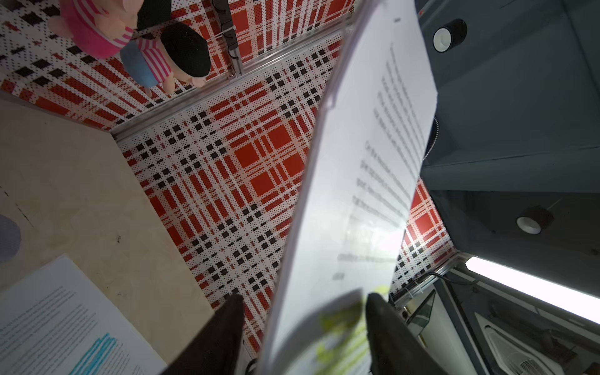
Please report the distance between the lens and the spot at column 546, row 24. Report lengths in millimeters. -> 1701 millimeters
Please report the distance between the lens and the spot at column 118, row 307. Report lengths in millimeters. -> 397 millimeters
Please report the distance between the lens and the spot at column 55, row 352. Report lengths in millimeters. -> 286 millimeters
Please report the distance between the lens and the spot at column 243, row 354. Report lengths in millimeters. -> 81 millimeters
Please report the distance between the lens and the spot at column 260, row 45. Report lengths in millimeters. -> 714 millimeters
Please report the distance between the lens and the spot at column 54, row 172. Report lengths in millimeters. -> 416 millimeters
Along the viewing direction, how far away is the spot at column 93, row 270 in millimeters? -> 390 millimeters
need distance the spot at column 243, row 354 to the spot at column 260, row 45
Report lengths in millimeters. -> 820 millimeters
